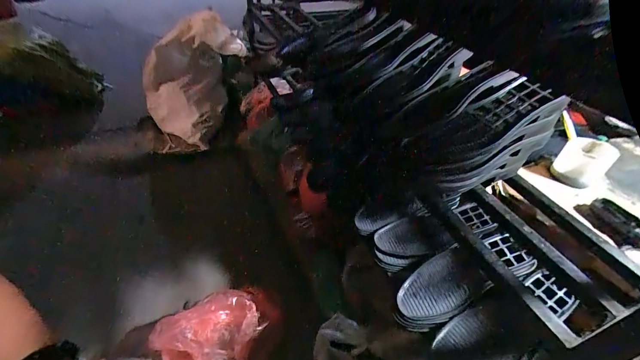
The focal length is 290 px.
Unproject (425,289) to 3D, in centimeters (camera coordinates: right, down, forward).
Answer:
(19.7, 20.5, 55.0)

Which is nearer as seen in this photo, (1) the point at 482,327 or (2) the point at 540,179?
(1) the point at 482,327

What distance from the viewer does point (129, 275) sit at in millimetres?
830

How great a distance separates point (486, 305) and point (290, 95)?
0.822 metres

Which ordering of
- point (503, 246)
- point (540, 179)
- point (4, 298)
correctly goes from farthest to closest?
point (540, 179)
point (503, 246)
point (4, 298)

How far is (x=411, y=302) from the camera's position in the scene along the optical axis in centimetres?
54.2

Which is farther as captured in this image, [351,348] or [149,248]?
[149,248]

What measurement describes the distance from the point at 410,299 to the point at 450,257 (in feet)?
0.370

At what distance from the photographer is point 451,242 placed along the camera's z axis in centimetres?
58.9

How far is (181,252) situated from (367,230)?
56.0cm

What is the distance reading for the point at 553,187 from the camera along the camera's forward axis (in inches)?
24.61

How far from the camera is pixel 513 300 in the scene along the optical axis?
50.1 cm

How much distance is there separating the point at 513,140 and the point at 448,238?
0.232 meters

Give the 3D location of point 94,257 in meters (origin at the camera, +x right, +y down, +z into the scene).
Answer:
(-0.618, 0.212, 0.805)

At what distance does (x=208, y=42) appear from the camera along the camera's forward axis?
1.132m

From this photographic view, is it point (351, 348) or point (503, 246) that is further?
point (351, 348)

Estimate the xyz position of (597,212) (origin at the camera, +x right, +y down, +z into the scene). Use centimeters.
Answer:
(53.1, 6.3, 56.3)

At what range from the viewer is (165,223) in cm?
84.7

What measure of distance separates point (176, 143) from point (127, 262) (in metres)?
0.671

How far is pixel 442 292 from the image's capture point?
21.35 inches

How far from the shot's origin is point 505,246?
0.561m

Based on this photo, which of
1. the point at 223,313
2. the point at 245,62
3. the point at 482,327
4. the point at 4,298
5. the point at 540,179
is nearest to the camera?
the point at 4,298

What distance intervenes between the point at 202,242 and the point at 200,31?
75.1cm
